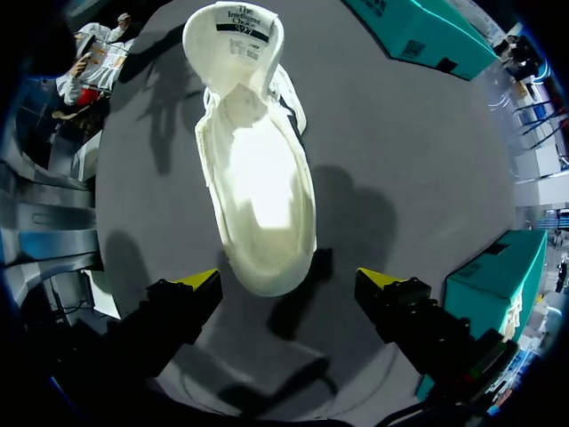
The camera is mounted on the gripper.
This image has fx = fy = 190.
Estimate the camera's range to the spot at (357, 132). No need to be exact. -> 9 in from the camera.
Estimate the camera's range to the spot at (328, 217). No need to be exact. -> 9 in from the camera.
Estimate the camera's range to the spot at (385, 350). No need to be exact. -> 8 in from the camera.
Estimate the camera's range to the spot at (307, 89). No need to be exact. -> 9 in from the camera.
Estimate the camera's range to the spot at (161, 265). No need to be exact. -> 9 in from the camera.
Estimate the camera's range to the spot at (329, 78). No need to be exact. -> 9 in from the camera.
